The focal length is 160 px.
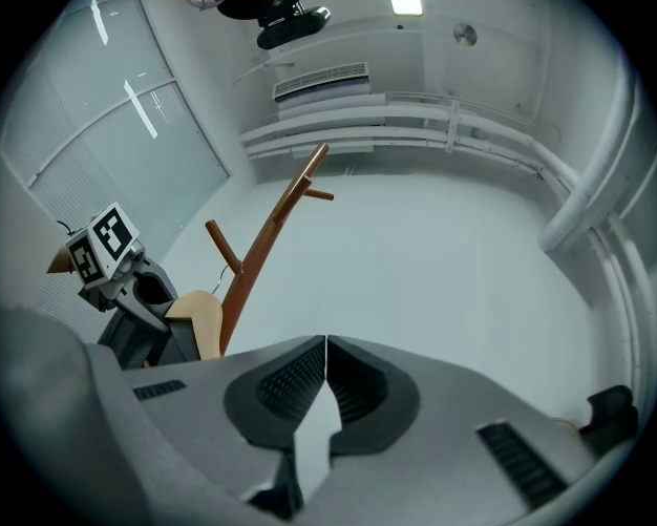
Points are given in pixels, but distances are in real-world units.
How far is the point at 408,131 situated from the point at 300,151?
0.914m

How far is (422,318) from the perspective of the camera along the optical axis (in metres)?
0.596

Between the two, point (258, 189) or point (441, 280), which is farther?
point (258, 189)

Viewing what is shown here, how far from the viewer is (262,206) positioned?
122.2 centimetres

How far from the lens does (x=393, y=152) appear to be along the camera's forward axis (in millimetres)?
1299

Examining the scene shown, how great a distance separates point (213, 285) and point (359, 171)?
1404 millimetres

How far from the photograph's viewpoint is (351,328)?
0.642m

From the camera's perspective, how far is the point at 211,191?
1.086 meters

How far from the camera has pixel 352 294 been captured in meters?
0.720

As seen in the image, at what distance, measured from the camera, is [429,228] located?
807 millimetres

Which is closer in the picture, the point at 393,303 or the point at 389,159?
the point at 393,303

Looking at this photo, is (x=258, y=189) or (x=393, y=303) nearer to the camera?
(x=393, y=303)

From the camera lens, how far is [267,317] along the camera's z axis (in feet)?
2.415

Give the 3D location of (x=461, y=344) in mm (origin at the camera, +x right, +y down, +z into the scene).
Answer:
(542, 337, 498)

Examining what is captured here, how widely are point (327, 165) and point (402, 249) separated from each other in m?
1.145

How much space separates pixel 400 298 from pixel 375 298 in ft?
0.368

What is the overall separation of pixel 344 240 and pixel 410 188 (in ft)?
2.155

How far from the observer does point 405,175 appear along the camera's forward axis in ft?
3.566

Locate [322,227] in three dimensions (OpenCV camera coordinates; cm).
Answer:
(-3.6, -22.5, 97.9)

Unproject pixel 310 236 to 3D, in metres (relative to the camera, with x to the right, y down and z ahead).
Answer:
(-0.113, -0.161, 0.959)

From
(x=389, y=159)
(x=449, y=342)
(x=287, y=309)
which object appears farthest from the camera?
(x=389, y=159)

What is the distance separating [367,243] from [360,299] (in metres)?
0.320

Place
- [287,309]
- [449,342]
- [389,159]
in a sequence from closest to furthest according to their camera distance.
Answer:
1. [449,342]
2. [287,309]
3. [389,159]
